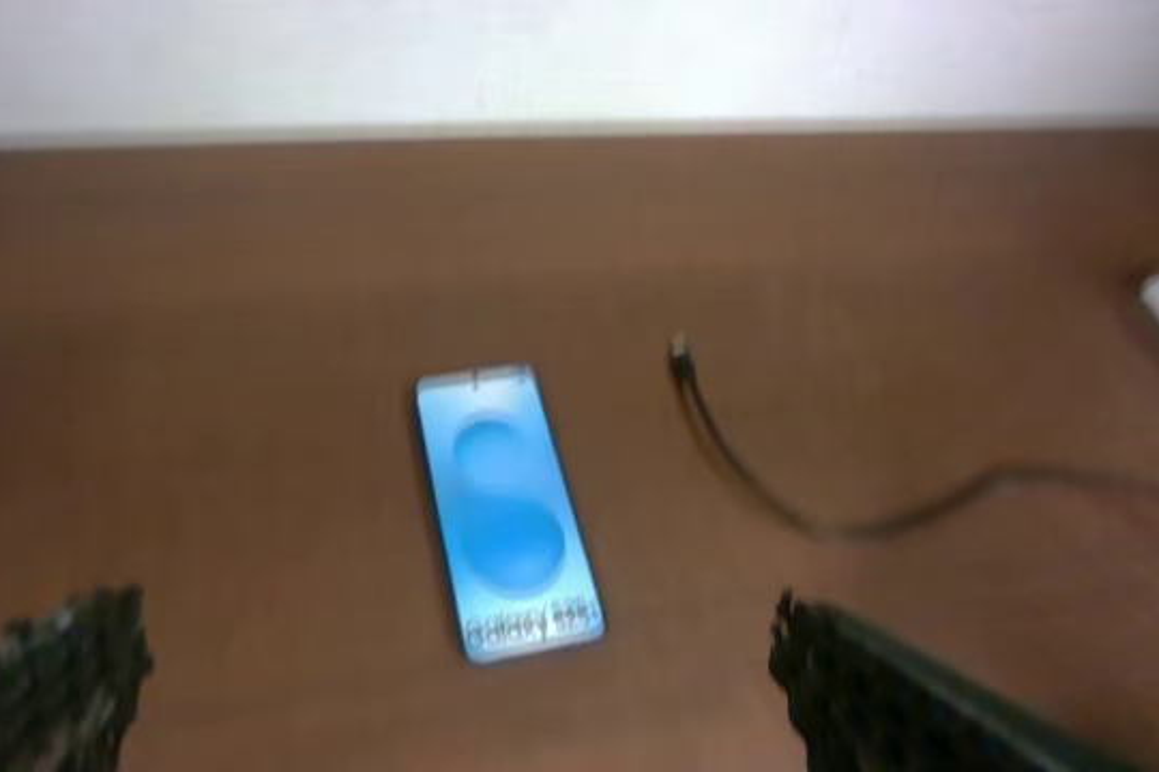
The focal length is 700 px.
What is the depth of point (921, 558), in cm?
39.7
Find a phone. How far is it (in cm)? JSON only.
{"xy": [529, 610], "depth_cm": 35.0}
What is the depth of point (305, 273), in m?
0.456
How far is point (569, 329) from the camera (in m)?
0.456
